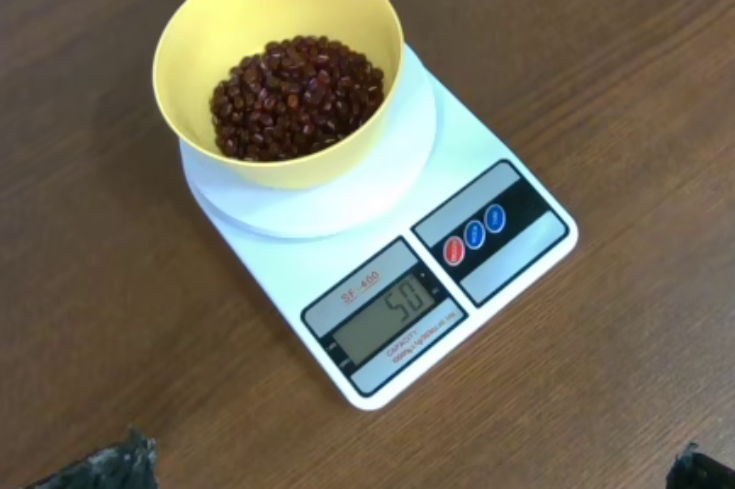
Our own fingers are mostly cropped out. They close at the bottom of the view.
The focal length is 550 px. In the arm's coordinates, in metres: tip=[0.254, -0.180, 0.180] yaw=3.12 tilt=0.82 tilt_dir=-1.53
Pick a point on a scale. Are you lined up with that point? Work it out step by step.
Scale: at (389, 303)
Spot straight below the gripper: (441, 486)
Offset right in the picture ≈ -0.025 m
Offset up in the picture ≈ 0.088 m
Picture right, in the arm's axes = (cos(yaw), sin(yaw)) = (cos(3.12), sin(3.12)) = (-1.000, 0.022)
Picture up, in the arm's axes = (-sin(yaw), cos(yaw)) = (-0.022, -1.000)
Move = offset right · picture right + offset up · picture up = -0.025 · (-1.000, 0.022) + 0.088 · (-0.022, -1.000) = (0.023, -0.089) m
Goal = tip + move = (0.254, -0.180) + (0.023, -0.089) = (0.277, -0.269) m
Length of the move = √(0.023² + (-0.089)²) = 0.092 m
Lined up (within 0.02 m)? 0.092 ≥ 0.02, so no
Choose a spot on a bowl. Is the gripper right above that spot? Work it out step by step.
Bowl: at (282, 168)
Spot straight below the gripper: (441, 486)
Offset right in the picture ≈ -0.066 m
Offset up in the picture ≈ 0.130 m
Picture right, in the arm's axes = (cos(yaw), sin(yaw)) = (cos(3.12), sin(3.12)) = (-1.000, 0.022)
Picture up, in the arm's axes = (-sin(yaw), cos(yaw)) = (-0.022, -1.000)
Move = offset right · picture right + offset up · picture up = -0.066 · (-1.000, 0.022) + 0.130 · (-0.022, -1.000) = (0.063, -0.131) m
Goal = tip + move = (0.254, -0.180) + (0.063, -0.131) = (0.317, -0.311) m
Length of the move = √(0.063² + (-0.131)²) = 0.145 m
Lined up (within 0.02 m)? 0.145 ≥ 0.02, so no
